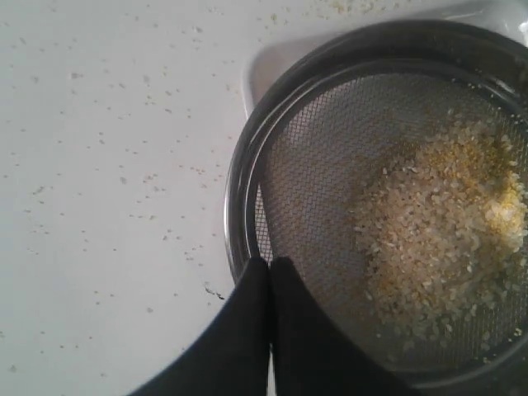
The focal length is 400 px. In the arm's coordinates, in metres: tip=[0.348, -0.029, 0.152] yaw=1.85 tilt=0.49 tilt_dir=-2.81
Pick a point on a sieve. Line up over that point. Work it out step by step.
Sieve: at (385, 84)
Where the gripper would land: (271, 259)
Offset right in the picture ≈ 0.074 m
Offset up in the picture ≈ 0.114 m
Picture right, in the arm's axes = (cos(yaw), sin(yaw)) = (cos(1.85), sin(1.85)) = (-0.276, 0.961)
Picture up, in the arm's axes = (-sin(yaw), cos(yaw)) = (-0.961, -0.276)
Move = offset right × picture right + offset up × picture up = 0.074 × (-0.276, 0.961) + 0.114 × (-0.961, -0.276) = (-0.130, 0.040) m
Goal = tip + move = (0.348, -0.029) + (-0.130, 0.040) = (0.218, 0.011) m
Distance to move = √((-0.130)² + 0.040²) = 0.136 m
Already lined up (within 0.02 m)? 0.136 ≥ 0.02, so no
